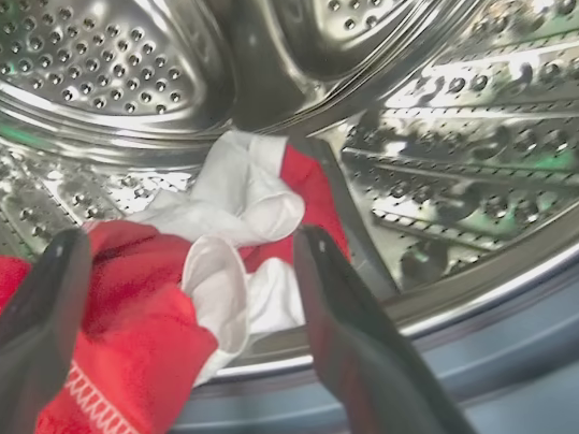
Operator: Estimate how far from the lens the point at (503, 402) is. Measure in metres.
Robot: 0.154
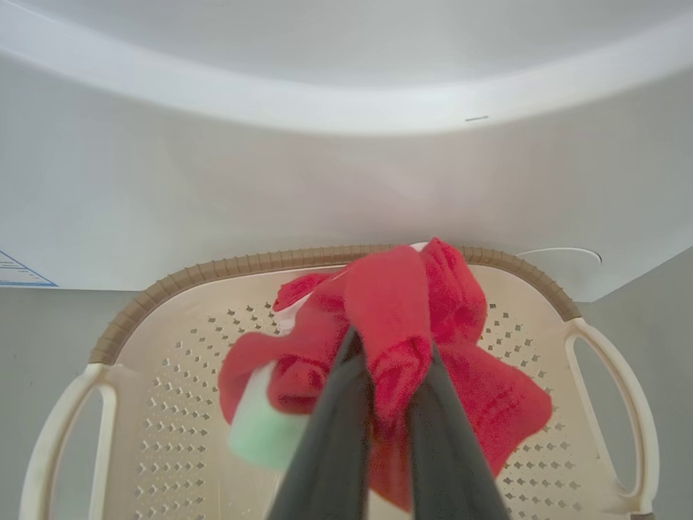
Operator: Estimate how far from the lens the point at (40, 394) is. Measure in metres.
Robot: 0.327
